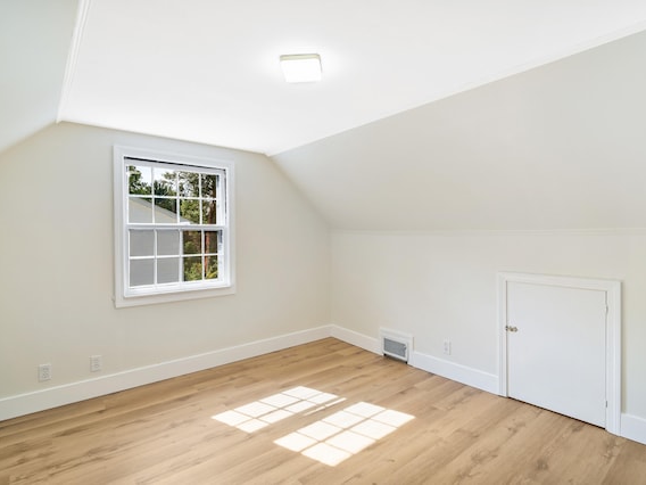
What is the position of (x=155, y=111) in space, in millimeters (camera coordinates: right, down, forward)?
(-1245, -975, 2696)

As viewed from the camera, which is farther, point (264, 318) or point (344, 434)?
point (264, 318)

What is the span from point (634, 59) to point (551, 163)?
711 millimetres

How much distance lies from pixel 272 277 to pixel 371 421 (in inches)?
79.9

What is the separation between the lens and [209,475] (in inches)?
81.6

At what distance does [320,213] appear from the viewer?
4.58m

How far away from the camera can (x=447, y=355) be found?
3.44 metres

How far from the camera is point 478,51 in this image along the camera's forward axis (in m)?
1.81

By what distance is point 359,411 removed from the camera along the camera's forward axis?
9.14 ft

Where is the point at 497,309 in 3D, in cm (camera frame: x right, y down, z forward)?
(148, 56, 305)

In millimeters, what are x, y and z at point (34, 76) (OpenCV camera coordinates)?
(-1337, -767, 1688)

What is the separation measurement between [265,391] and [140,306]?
136 cm

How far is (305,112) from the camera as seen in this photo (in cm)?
273

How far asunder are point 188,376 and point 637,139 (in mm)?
3824

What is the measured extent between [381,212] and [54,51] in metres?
2.87

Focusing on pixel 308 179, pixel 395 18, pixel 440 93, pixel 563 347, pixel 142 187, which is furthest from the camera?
pixel 308 179

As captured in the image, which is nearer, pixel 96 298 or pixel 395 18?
pixel 395 18

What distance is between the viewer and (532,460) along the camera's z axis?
2169mm

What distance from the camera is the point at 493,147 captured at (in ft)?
7.89

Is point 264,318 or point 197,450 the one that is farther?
point 264,318

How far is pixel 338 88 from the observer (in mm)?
2283

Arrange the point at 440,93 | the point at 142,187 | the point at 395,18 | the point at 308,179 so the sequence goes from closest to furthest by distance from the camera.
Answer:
the point at 395,18
the point at 440,93
the point at 142,187
the point at 308,179

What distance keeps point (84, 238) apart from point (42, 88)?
144 centimetres
